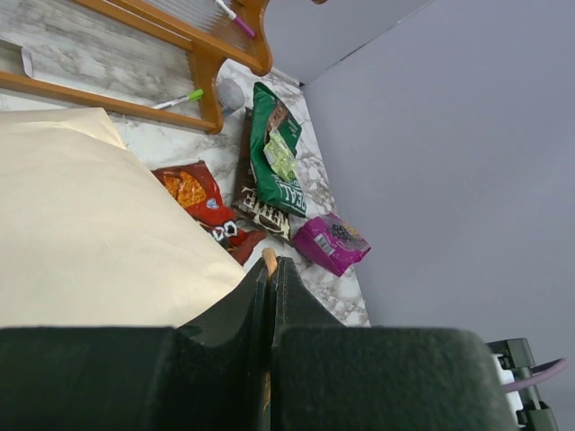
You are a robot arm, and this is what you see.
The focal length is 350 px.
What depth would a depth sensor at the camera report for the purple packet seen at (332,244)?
~71.7 cm
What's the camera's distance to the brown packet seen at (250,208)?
~63.2 cm
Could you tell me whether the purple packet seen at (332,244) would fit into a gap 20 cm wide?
Yes
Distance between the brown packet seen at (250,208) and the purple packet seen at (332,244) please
~19.3 cm
